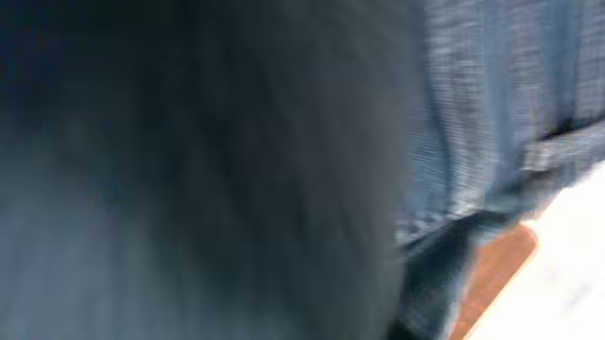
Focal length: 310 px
Could you estimate how far point (x=586, y=261) is from the camera? (Unit: cm) Tell me briefly. The camera is 23.0 cm from point (x=586, y=261).
how about point (x=550, y=278), is it farther than 50 cm from the camera
Write 1 for yes and 0 for no. 0
Give me the depth of point (x=573, y=287). (Unit: cm) Tell me briefly. I'd say 23.5 cm.
